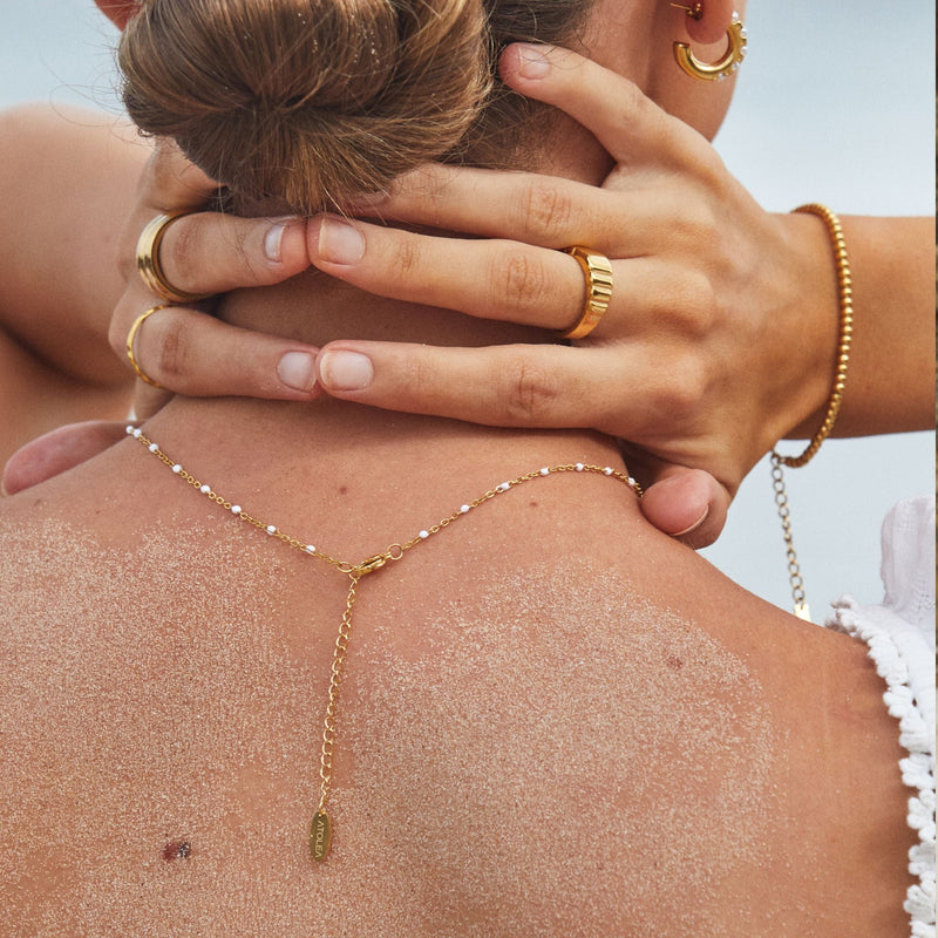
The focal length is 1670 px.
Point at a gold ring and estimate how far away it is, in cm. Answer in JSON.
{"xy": [593, 291], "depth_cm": 38.2}
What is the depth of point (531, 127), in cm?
38.5
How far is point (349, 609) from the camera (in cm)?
35.6
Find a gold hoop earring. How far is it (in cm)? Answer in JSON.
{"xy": [722, 62], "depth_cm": 39.8}
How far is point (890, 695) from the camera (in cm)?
35.1
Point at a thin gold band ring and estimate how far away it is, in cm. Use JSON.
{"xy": [154, 264], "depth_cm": 39.8}
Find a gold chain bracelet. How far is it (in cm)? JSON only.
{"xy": [831, 402], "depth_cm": 46.2}
